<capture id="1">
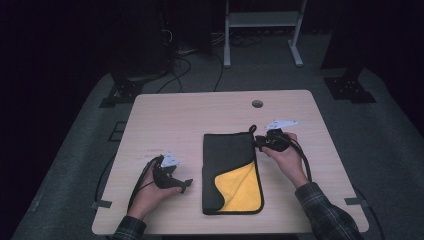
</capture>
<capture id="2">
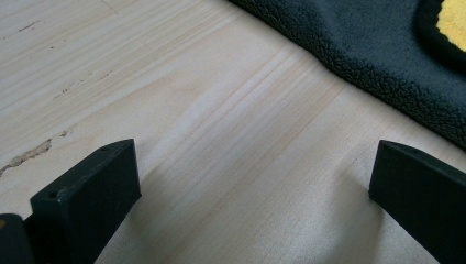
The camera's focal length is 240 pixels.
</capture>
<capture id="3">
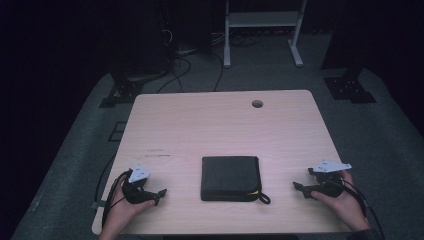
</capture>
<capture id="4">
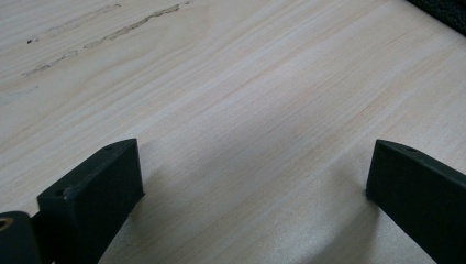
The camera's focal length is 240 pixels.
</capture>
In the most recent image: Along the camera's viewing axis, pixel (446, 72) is 12.6 cm out.
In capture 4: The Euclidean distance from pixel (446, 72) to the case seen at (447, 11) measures 4.6 cm.
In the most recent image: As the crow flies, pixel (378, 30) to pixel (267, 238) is 13.6 cm.
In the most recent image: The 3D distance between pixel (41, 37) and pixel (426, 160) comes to 19.3 cm.
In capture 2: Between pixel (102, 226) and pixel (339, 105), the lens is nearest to pixel (102, 226).
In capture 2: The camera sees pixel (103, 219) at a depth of 6.6 cm.
